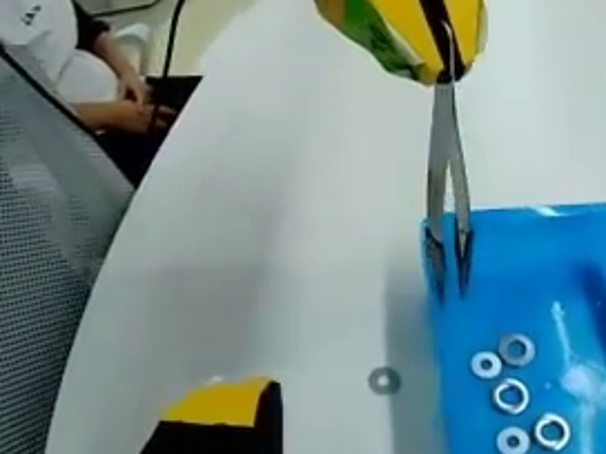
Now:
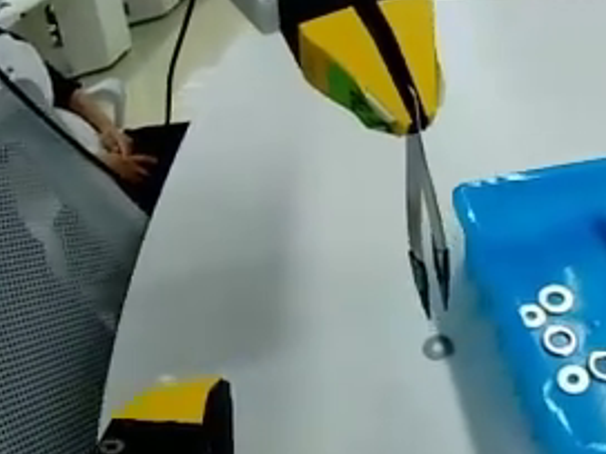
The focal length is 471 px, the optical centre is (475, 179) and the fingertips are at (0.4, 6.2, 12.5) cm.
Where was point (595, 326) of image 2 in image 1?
[553, 386]
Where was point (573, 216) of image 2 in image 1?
[557, 261]
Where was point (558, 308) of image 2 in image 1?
[517, 360]
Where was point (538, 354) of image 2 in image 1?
[483, 409]
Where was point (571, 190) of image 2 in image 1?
[558, 232]
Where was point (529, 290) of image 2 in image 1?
[490, 336]
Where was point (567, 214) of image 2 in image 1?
[550, 257]
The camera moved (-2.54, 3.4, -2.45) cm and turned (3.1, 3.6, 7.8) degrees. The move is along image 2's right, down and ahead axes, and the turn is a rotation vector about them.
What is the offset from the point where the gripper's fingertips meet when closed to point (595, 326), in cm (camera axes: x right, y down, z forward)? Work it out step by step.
Same point in image 1: (553, 386)
Lens distortion: too large to triangulate
Estimated depth ≈ 25.0 cm
Right of the camera ≈ 6.8 cm
Down from the camera ≈ 8.3 cm
From the fingertips = (right, down, depth) − fingertips = (6.8, 8.3, 25.0) − (0.4, 6.2, 12.5) = (6.4, 2.1, 12.5) cm
Between the fingers? no
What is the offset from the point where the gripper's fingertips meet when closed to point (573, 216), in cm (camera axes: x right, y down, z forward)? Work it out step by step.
Same point in image 1: (557, 261)
Lens distortion: small
With the camera's turn undone = (557, 261) rotated by (-3.1, -3.6, -7.8) degrees = (540, 277)
Shift in y = 277 − 216 = 61 px
Pixels from centre = 277 − 179 = 98 px
Depth = (focal length × move down − pixels from centre × move ahead) / shift = (471 × 3.4 − 98 × (-2.45)) / 61 = (1601.4 − (-240.1)) / 61 = 1841.5 / 61 = 30.2 cm
Right of the camera ≈ 6.4 cm
Down from the camera ≈ 2.5 cm
From the fingertips = (right, down, depth) − fingertips = (6.4, 2.5, 30.2) − (0.4, 6.2, 12.5) = (6.0, -3.7, 17.7) cm
Between the fingers? no
